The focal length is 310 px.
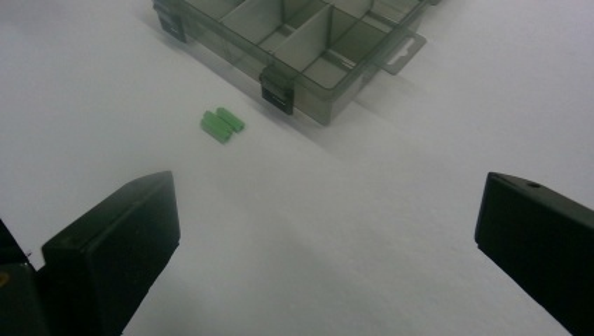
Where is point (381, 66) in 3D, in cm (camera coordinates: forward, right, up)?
(19.9, 5.6, 6.6)

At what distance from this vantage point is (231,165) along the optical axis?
207 mm

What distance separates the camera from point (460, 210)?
0.19m

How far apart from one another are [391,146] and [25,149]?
26.1 centimetres

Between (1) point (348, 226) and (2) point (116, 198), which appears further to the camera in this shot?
(1) point (348, 226)

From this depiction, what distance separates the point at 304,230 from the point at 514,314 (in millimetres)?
123

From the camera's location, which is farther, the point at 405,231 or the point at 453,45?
the point at 453,45

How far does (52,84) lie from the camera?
0.24 m

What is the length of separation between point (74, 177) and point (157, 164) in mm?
57

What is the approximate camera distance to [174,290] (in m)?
0.17

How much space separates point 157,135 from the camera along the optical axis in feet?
0.72

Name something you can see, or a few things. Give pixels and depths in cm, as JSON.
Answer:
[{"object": "box latch", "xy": [278, 91], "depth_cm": 20.0}]

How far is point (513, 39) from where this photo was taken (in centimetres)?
25.2

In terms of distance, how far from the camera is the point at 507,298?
0.550 ft

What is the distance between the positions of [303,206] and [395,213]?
0.06m

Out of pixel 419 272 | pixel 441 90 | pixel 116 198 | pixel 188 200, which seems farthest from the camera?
pixel 441 90

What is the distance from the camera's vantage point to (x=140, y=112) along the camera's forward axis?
22.9cm

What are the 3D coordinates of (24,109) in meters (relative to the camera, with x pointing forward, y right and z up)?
(0.233, -0.210, 0.045)
